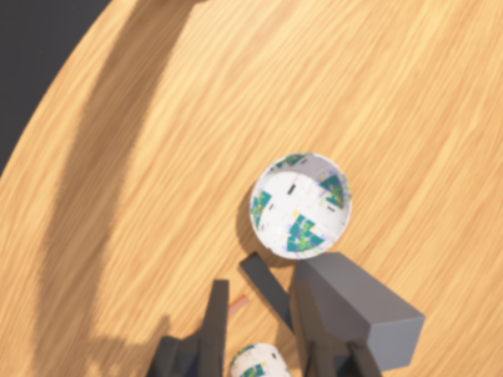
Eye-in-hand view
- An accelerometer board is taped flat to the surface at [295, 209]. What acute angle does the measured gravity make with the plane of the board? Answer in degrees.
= 90
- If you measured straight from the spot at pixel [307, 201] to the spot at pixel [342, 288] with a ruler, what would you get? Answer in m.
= 0.110
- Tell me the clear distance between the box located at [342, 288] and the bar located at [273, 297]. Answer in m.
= 0.006
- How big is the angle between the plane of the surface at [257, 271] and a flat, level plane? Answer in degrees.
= 0
